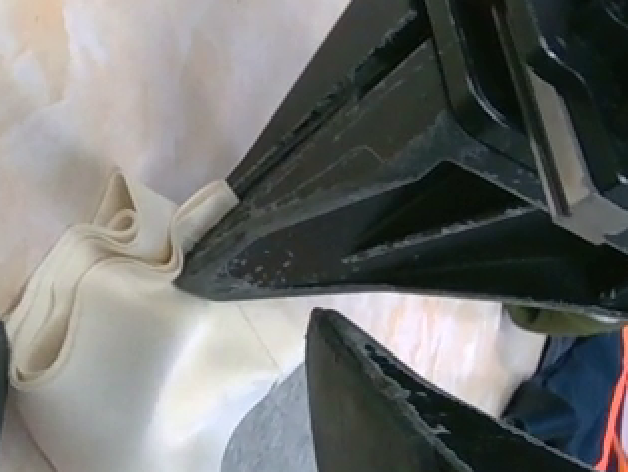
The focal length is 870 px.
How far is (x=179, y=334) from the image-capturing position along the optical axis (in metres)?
0.184

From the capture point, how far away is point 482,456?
92mm

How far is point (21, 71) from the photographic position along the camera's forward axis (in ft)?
0.474

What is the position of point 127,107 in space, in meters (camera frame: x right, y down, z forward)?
(-0.038, -0.026, 0.173)

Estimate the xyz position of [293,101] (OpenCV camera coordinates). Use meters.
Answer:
(-0.004, -0.026, 0.171)

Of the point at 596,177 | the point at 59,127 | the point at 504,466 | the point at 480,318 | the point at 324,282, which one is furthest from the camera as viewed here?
the point at 480,318

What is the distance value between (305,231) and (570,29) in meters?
0.061

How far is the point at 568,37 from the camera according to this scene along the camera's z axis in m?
0.128

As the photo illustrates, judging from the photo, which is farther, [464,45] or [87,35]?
[87,35]

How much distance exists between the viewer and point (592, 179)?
0.114 meters

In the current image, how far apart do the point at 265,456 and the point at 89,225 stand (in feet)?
0.312

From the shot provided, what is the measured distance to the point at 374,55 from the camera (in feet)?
0.508

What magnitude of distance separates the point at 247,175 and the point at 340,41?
3.2 centimetres

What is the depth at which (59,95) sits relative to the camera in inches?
6.08

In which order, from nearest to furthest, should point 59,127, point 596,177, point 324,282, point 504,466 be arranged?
point 504,466 → point 596,177 → point 59,127 → point 324,282

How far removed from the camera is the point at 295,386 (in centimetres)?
24.4

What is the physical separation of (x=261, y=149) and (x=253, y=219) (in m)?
0.017

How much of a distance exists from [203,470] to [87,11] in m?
0.107

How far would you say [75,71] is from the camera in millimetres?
157

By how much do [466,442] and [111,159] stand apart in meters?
0.101

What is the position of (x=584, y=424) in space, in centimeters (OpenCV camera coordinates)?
(16.7, 11.9, 58.2)

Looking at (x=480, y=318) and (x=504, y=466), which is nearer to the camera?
(x=504, y=466)

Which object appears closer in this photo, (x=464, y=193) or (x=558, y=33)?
(x=558, y=33)
